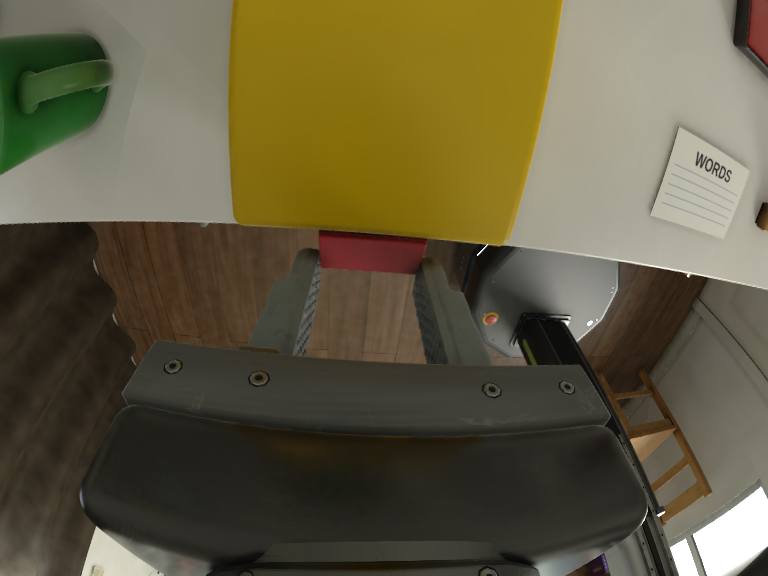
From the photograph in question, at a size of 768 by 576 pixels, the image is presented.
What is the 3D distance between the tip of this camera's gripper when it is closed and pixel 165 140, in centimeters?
16.0

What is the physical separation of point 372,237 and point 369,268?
0.068 feet

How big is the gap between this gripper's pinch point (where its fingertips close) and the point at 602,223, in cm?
18.7

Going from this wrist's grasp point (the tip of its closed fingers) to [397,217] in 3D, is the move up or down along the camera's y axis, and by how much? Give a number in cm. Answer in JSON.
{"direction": "up", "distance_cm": 1.9}

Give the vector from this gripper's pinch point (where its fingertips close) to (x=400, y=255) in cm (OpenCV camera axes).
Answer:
(1.4, -0.6, -1.7)

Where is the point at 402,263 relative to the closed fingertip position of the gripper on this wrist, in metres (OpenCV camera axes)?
(0.015, -0.003, -0.011)

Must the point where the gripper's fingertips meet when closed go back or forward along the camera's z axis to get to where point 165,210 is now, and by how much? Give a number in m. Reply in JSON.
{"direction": "forward", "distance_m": 0.045}

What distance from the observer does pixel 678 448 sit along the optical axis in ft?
4.256

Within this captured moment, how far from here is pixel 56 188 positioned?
0.609 ft

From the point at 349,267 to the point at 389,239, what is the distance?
0.086 ft

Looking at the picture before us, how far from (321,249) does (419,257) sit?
0.041 metres

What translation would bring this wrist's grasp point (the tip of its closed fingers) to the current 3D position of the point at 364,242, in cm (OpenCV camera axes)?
(0.0, -1.1, -2.4)

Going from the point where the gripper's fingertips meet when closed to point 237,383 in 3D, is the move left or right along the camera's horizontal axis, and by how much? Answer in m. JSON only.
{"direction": "left", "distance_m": 0.023}

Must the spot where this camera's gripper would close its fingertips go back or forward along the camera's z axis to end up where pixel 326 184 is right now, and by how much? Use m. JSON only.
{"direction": "back", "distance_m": 0.040}

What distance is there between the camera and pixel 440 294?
0.131 m

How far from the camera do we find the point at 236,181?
121mm

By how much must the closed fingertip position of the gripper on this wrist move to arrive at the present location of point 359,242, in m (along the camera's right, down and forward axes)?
(-0.002, -0.011, -0.024)

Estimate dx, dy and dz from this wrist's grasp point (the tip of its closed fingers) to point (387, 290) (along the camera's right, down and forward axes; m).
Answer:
(0.020, 0.016, 1.071)

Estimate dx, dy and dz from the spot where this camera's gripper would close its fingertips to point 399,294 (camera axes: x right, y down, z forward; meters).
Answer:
(0.063, 0.031, 1.083)

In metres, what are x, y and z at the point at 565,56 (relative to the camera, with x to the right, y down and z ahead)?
(0.109, -0.140, 0.159)
